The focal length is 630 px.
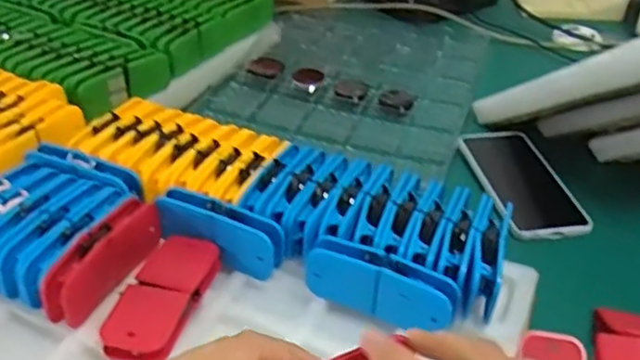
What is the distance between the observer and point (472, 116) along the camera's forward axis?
752 millimetres

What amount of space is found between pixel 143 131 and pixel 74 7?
330 mm

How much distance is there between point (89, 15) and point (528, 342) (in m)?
0.65

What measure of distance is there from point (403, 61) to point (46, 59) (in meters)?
0.45

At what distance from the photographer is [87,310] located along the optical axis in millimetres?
453

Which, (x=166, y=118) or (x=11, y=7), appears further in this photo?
(x=11, y=7)

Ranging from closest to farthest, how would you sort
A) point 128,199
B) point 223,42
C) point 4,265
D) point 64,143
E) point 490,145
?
point 4,265, point 128,199, point 64,143, point 490,145, point 223,42

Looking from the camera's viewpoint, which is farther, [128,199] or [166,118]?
[166,118]

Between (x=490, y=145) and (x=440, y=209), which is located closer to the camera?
(x=440, y=209)

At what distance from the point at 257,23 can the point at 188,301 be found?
1.712 ft

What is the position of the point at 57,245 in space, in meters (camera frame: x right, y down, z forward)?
(-0.188, 0.047, 0.452)

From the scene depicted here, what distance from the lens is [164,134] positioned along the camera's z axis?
574 millimetres

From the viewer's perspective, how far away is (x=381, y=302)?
445 mm

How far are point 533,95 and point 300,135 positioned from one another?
0.26 meters

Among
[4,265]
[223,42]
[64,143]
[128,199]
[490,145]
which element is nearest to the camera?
[4,265]

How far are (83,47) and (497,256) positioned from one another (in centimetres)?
52.0

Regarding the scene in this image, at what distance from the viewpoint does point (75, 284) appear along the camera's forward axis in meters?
0.43

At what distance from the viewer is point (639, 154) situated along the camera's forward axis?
656 mm

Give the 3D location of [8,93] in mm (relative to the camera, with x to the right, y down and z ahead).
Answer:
(-308, -86, 622)

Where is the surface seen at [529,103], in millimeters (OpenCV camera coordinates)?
(231, -85, 695)

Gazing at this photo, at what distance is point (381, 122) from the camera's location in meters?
0.73

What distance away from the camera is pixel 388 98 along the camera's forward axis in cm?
75.1

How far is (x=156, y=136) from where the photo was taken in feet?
1.88
